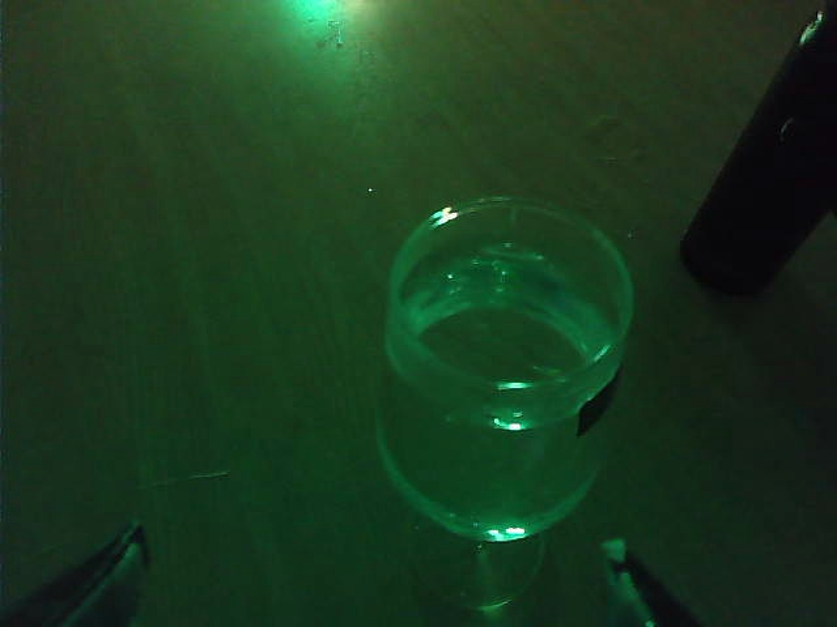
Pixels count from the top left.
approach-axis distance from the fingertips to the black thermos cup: 27 cm.
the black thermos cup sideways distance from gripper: Right by 20 cm.
